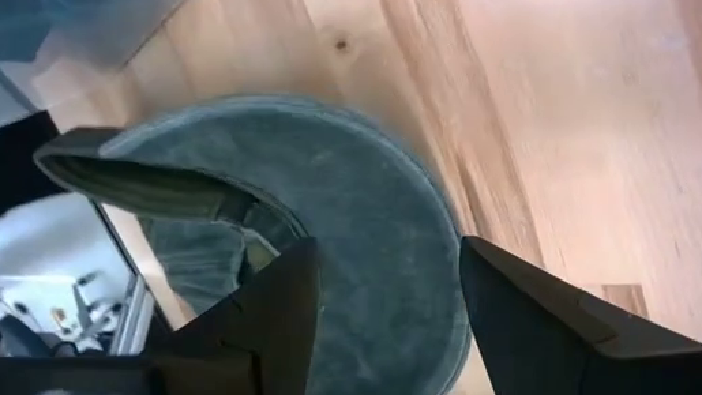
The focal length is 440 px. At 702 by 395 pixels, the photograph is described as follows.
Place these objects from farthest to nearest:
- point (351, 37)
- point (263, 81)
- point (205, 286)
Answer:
point (205, 286), point (263, 81), point (351, 37)

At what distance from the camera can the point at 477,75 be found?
0.479ft

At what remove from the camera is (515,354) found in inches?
3.09

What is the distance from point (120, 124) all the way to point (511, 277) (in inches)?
11.07

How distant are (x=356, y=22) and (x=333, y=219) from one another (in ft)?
0.272

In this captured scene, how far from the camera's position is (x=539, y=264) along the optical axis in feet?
0.537

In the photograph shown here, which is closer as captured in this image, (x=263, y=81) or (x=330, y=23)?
(x=330, y=23)

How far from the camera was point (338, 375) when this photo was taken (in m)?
0.217

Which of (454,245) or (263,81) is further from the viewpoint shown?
(263,81)

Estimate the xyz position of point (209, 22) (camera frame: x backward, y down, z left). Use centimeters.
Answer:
(-20.3, -8.1, 6.6)

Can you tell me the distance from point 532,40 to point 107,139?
0.626ft

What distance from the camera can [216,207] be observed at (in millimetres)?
227

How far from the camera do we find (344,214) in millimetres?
192

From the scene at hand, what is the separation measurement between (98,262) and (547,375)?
1.364 feet

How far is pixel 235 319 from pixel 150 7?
0.181m

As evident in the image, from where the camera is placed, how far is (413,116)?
166 mm

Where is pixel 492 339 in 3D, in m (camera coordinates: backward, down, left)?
(-0.088, 0.028, -0.028)

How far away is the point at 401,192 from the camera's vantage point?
0.171m

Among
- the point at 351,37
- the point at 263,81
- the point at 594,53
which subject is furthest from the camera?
the point at 263,81

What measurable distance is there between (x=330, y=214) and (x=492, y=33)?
99mm

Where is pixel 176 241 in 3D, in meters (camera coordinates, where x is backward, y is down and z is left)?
(-0.278, 0.027, 0.109)

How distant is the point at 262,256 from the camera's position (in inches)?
9.38

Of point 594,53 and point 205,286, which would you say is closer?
point 594,53
